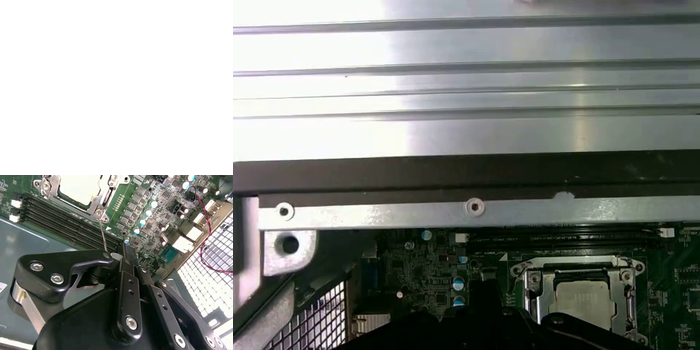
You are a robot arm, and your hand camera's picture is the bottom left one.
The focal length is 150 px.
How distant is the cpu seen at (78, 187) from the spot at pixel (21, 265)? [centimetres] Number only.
13.6
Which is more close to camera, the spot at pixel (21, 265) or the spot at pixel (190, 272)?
spot at pixel (21, 265)
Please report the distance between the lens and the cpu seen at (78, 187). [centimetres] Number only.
17.1
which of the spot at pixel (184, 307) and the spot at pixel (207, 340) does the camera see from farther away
spot at pixel (184, 307)
